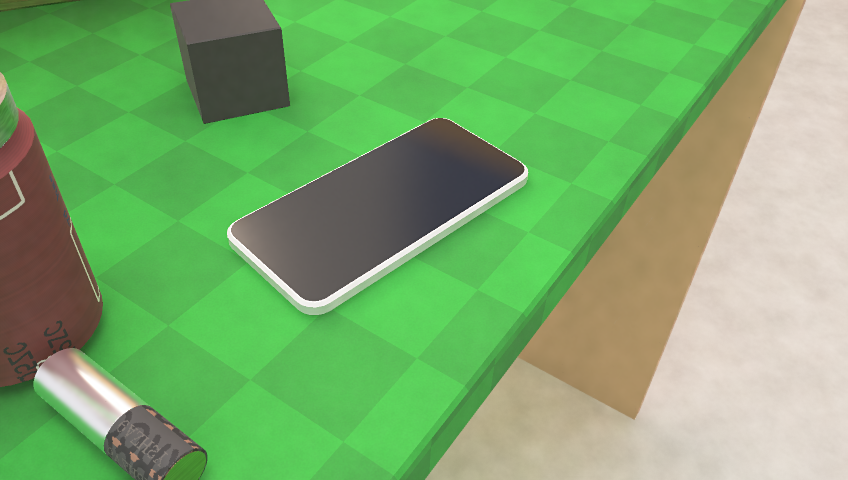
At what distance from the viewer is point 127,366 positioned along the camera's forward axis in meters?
0.290

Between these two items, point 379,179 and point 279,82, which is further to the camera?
point 279,82

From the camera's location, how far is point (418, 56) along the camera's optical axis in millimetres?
477

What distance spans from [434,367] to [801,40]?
2.064 meters

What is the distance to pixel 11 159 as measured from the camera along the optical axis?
0.235 m

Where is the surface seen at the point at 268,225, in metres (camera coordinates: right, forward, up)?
(-0.073, 0.341, 0.007)

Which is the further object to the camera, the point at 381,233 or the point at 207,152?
the point at 207,152

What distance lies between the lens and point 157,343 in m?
0.299

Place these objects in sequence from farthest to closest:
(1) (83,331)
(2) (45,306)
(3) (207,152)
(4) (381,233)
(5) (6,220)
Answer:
1. (3) (207,152)
2. (4) (381,233)
3. (1) (83,331)
4. (2) (45,306)
5. (5) (6,220)

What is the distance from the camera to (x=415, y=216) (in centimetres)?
34.9

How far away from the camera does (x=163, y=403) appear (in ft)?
0.913

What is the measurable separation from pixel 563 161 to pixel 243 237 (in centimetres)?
17.6

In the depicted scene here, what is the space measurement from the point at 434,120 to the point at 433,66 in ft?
0.244

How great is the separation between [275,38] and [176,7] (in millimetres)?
62

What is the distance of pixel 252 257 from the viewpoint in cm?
32.7

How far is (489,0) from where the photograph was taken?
0.541 metres

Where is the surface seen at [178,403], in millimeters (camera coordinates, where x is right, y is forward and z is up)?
(-94, 278, -62)
